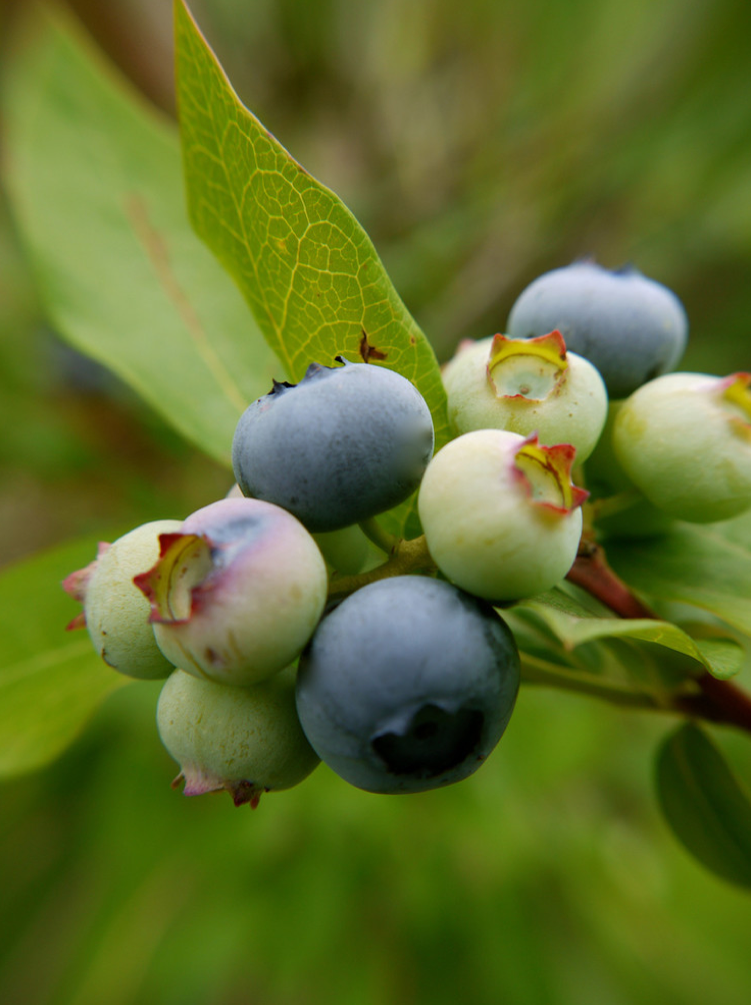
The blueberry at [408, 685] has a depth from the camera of 62 millimetres.
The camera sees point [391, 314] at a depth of 77 millimetres.
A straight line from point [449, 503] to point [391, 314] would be 19 millimetres long.
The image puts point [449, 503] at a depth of 65 millimetres.
